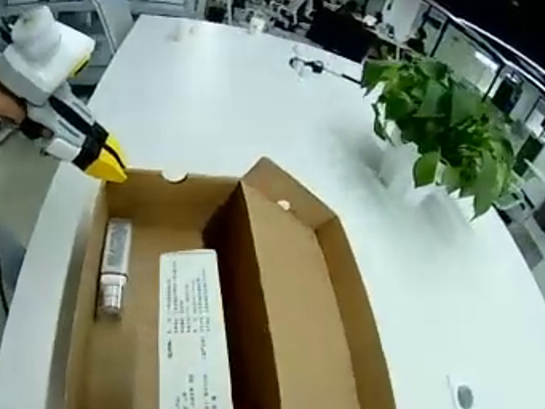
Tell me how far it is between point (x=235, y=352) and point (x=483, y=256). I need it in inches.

26.5 inches

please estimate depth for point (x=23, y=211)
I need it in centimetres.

121.3 centimetres

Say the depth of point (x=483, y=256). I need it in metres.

0.689 metres

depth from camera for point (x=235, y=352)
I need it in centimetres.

29.7 centimetres

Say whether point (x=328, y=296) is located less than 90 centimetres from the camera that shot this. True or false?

True

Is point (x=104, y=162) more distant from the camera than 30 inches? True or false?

False

